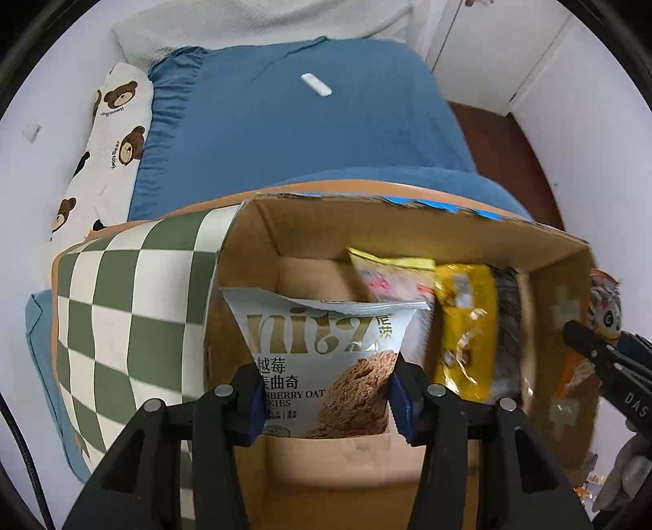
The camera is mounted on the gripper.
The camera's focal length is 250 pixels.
camera range gap the point at <327, 77> over the point at <219, 367> ... 60.9 centimeters
the point at <345, 252> → the point at <450, 179> length ... 21.9 centimeters
distance camera to the point at <345, 252> ... 21.5 centimeters
3D dist the point at <327, 77> to the point at <343, 79> ... 6.1 centimeters
the point at <254, 267> camera range ... 17.3 centimeters
depth reading for the point at <450, 179> ... 30.7 centimeters
